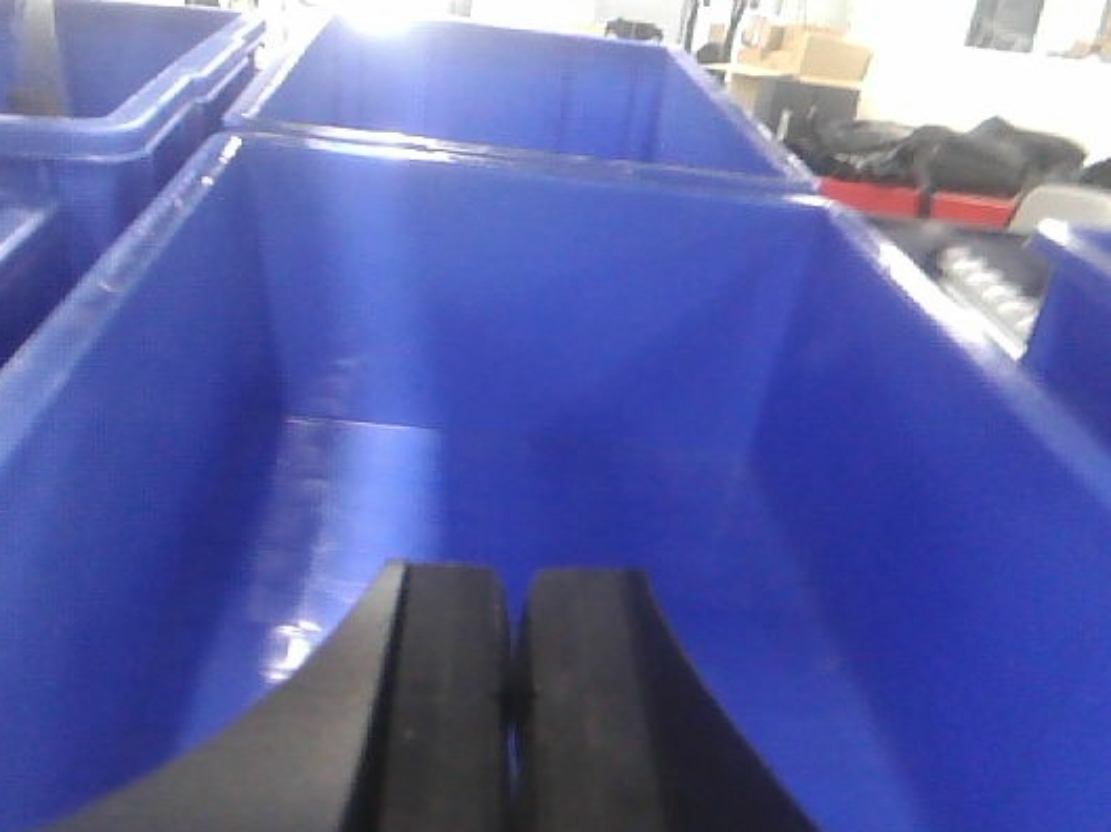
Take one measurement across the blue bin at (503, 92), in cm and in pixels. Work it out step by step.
Real size ≈ 33.2 cm
Opposite edges: (271, 67), (751, 120)
Size in pixels = √((751 − 271)² + (120 − 67)²) = 483 px
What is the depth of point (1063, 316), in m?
0.563
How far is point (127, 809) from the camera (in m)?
0.069
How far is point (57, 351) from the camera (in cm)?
31.2
